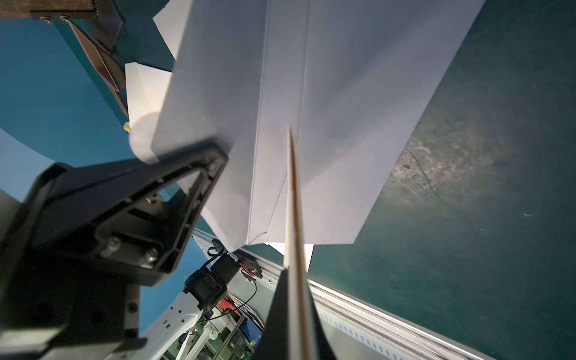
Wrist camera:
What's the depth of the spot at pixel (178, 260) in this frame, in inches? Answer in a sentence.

The camera is separated from the spot at pixel (178, 260) by 4.7 inches.

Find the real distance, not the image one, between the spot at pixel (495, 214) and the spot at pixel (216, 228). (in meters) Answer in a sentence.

The 3D distance between the spot at pixel (495, 214) and the spot at pixel (216, 228) comes to 0.209 meters.

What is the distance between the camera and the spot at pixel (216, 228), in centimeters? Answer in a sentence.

The z-distance from the camera to the spot at pixel (216, 228) is 14.5 centimeters.

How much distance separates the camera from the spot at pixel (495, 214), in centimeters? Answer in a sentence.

The distance from the camera to the spot at pixel (495, 214) is 15.2 centimeters.

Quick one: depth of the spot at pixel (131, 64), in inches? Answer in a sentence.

The z-distance from the camera to the spot at pixel (131, 64) is 13.8 inches.

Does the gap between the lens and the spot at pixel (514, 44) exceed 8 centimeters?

Yes

